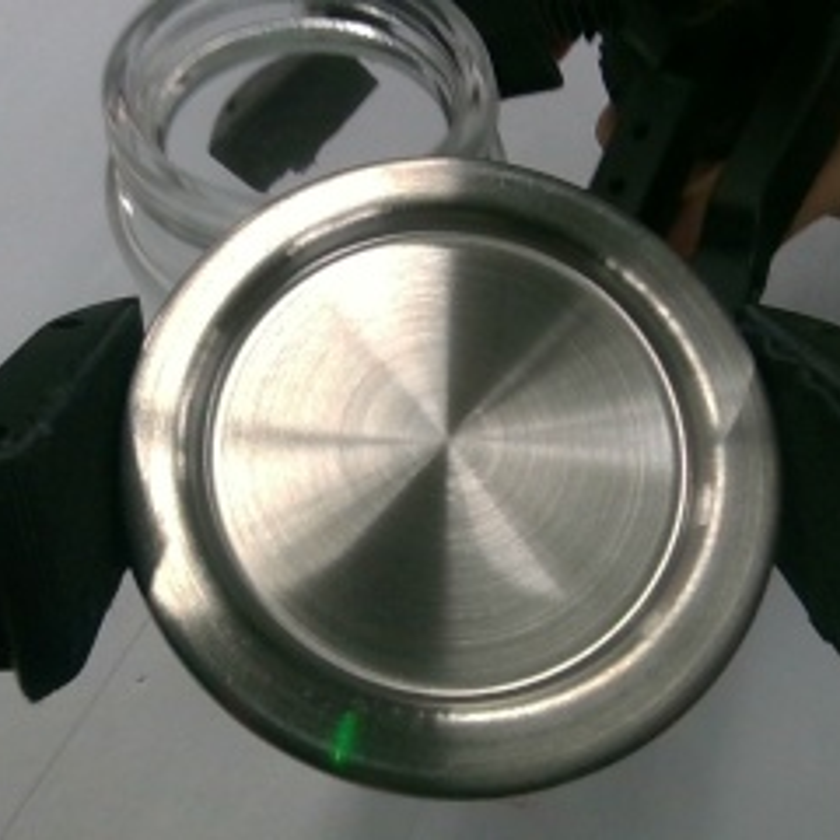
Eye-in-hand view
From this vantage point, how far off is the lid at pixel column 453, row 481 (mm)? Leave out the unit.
83
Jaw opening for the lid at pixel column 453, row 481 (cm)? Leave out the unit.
7.0
